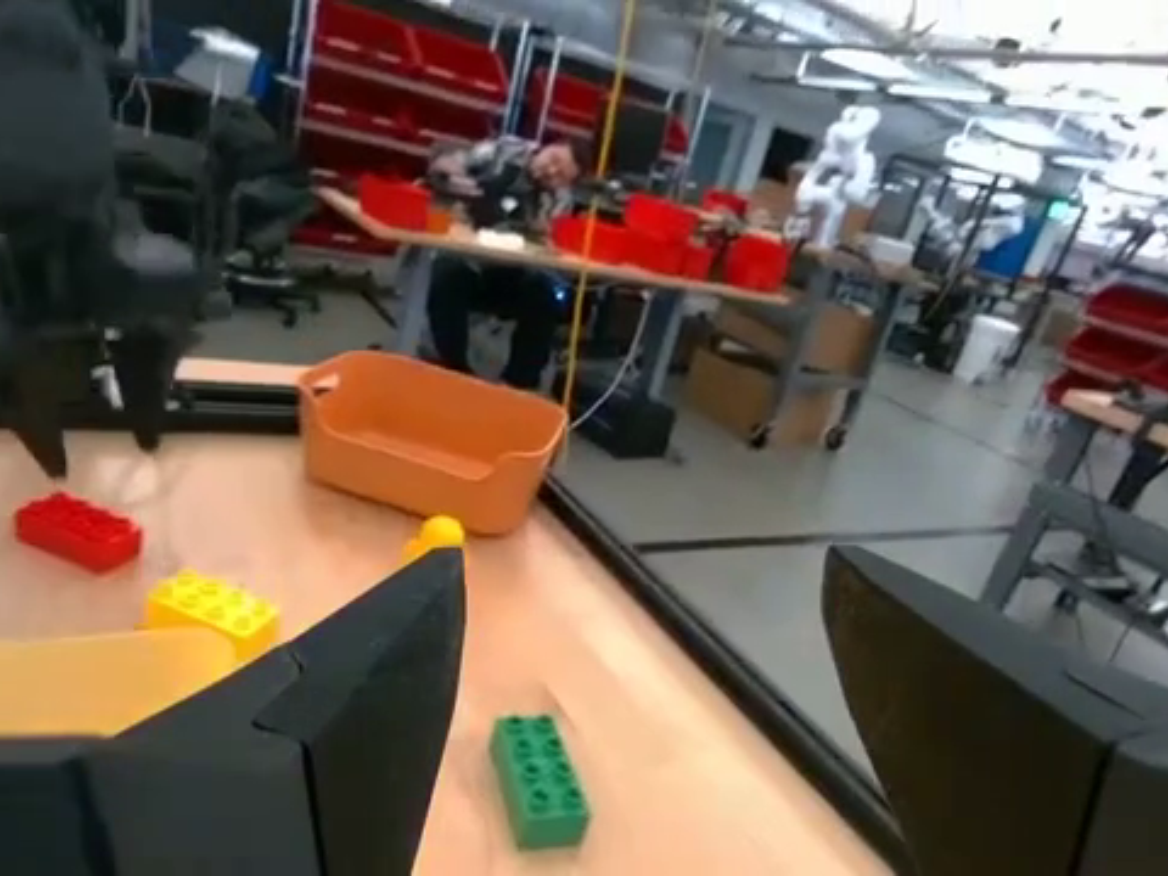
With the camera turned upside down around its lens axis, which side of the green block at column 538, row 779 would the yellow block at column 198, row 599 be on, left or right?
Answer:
right
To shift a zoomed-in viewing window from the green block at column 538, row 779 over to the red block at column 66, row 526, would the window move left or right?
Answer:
left
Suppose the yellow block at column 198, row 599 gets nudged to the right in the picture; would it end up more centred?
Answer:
yes
